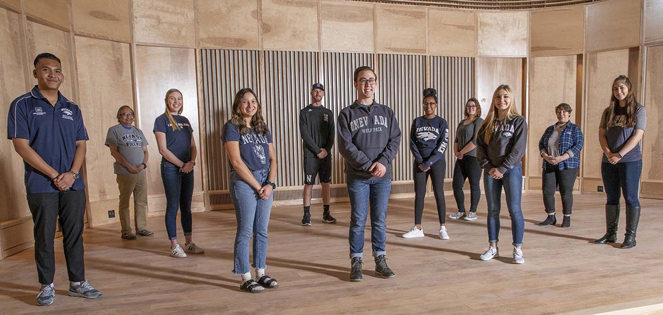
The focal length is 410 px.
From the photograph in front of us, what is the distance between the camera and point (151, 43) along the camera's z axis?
568 centimetres

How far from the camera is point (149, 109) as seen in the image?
5734mm

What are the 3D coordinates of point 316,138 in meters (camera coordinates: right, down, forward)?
(-0.19, -0.23, 4.95)

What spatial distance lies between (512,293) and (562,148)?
257 centimetres

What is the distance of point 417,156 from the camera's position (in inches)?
160

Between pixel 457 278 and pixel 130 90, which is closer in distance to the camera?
pixel 457 278

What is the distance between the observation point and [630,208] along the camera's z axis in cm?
374

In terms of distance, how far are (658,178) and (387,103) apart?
4258mm

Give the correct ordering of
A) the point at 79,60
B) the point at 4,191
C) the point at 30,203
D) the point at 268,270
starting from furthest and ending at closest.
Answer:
the point at 79,60 > the point at 4,191 > the point at 268,270 > the point at 30,203

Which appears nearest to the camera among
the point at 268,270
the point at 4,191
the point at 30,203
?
the point at 30,203

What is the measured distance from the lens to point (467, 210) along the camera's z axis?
5.61m

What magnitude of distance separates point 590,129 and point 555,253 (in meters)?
4.28

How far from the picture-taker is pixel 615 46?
6539 mm

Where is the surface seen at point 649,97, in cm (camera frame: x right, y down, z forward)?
(487, -92, 624)

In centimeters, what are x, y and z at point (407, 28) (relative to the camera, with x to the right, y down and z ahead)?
(124, -210, 668)

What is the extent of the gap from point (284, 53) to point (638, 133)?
4.57 m

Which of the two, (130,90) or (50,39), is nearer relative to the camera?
(50,39)

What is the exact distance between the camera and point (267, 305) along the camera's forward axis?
260 centimetres

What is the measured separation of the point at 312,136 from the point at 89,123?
2.85m

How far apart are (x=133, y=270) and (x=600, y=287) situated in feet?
11.5

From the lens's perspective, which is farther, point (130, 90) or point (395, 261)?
point (130, 90)

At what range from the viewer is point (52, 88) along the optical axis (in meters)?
2.68

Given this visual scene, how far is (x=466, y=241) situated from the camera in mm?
4059
